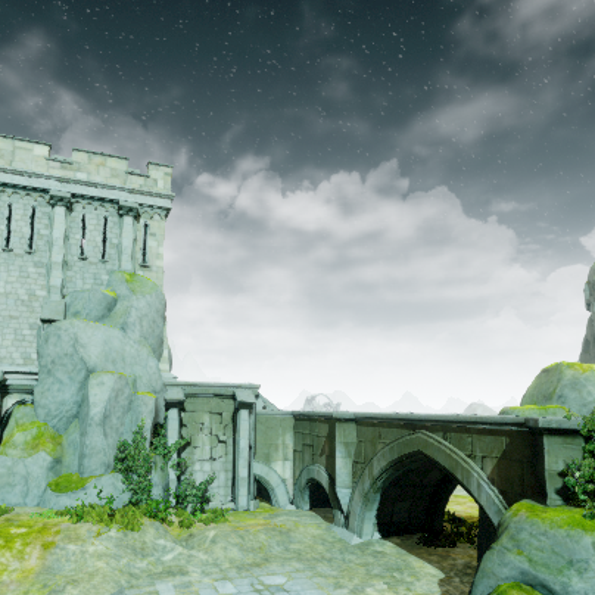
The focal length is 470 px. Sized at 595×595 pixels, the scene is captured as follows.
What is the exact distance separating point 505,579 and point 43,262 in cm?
2079

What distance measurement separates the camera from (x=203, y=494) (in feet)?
68.6

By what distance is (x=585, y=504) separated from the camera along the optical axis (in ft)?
34.0

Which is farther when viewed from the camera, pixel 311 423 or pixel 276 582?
pixel 311 423

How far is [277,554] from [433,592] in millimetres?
5301

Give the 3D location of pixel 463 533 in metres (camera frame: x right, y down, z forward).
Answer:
(6.61, 9.65, 18.88)

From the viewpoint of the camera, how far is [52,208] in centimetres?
2132

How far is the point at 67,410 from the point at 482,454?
50.8 ft

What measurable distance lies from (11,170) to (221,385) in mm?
13677

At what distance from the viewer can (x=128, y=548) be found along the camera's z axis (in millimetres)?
13772

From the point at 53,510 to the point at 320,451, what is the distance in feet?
37.8

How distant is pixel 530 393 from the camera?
1615 cm

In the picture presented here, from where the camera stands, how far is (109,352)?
19265mm

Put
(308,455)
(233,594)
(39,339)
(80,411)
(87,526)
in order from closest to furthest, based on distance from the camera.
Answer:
1. (233,594)
2. (87,526)
3. (80,411)
4. (39,339)
5. (308,455)

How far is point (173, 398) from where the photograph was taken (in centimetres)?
2055

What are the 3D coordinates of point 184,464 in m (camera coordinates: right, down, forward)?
(-5.32, 7.91, 20.80)

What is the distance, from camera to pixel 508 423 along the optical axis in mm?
12600

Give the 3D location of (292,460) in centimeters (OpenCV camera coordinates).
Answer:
(-33, 849, 2355)

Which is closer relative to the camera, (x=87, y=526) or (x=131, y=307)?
(x=87, y=526)

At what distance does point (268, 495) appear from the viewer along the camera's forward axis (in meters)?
23.0

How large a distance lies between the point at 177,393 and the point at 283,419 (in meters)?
5.93

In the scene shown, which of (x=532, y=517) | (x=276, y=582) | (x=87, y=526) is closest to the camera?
(x=532, y=517)

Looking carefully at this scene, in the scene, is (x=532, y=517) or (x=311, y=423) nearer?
(x=532, y=517)
